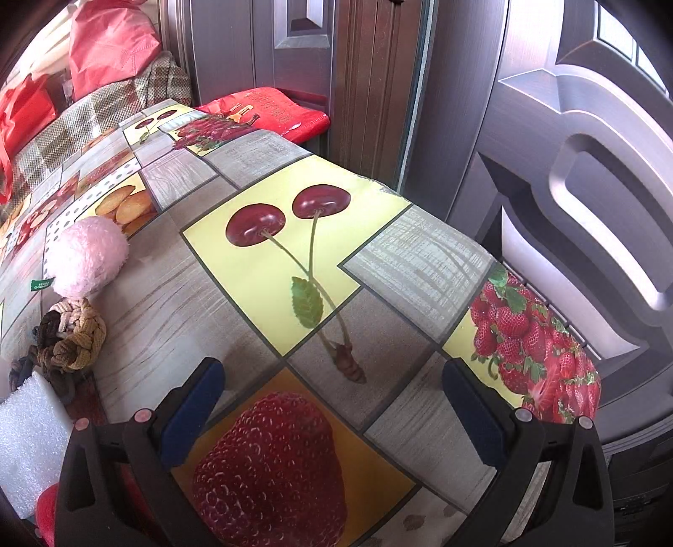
What margin of depth does the point at (311,147) have over the point at (205,409)? Give it in m.
Answer: about 0.439 m
What depth does the camera see the point at (275,491) at? Give it in m.
Answer: about 0.078 m
Is the point at (282,199) or the point at (228,433) the nearer one?
Answer: the point at (228,433)
